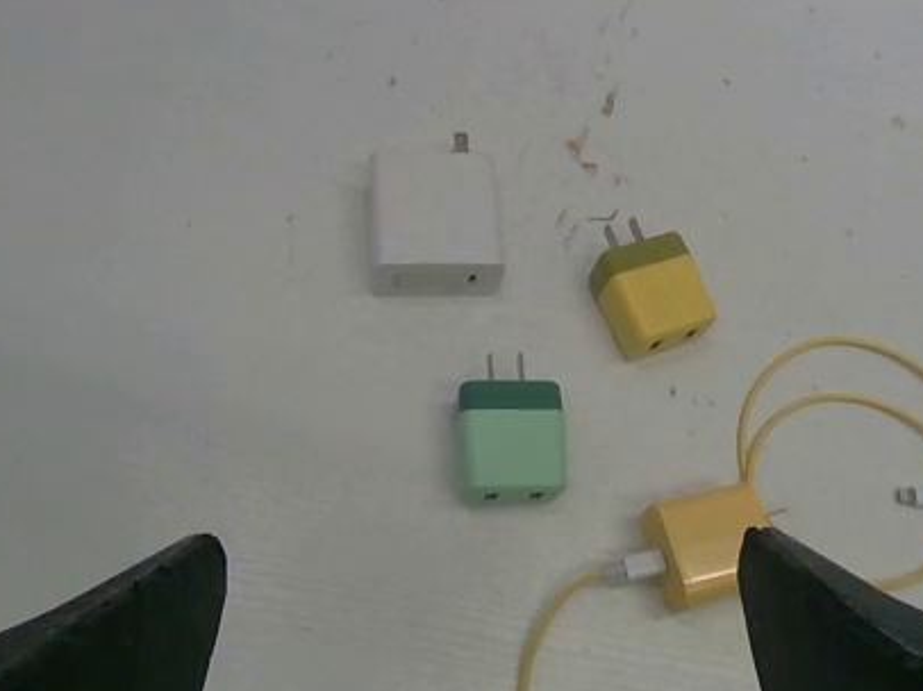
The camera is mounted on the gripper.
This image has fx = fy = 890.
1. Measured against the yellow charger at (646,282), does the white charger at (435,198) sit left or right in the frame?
left
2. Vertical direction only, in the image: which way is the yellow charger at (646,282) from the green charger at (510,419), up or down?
up
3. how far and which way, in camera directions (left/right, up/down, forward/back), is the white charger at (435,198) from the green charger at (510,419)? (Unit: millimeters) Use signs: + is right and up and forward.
(-32, 92, 31)
